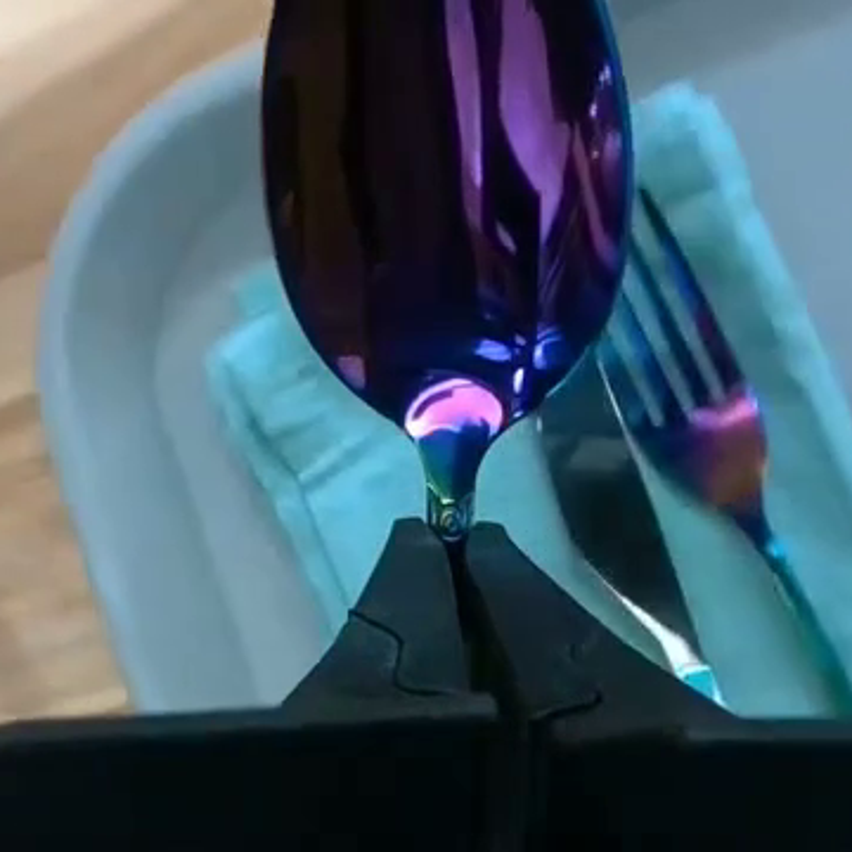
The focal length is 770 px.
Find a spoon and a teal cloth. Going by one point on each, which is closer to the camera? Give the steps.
Spoon: at (450, 128), depth ≈ 9.0 cm
Teal cloth: at (829, 512), depth ≈ 15.8 cm
Compare the depths: 9.0 < 15.8
Closer to the camera: spoon
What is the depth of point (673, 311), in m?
0.16
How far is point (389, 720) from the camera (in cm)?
3.6
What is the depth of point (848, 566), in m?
0.16
